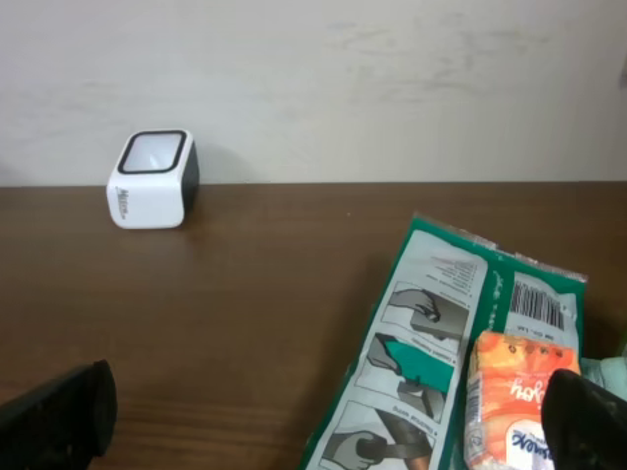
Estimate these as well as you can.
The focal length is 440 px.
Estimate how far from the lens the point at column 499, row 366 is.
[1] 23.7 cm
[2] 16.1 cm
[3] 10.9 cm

[1] 23.7 cm

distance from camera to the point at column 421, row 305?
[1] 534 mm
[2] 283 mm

[2] 283 mm

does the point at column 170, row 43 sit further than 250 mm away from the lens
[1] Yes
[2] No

[1] Yes

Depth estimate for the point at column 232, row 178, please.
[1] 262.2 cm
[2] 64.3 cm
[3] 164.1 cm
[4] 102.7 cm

[2] 64.3 cm

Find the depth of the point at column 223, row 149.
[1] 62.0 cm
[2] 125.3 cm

[1] 62.0 cm

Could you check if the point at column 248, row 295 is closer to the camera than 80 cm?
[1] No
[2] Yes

[2] Yes

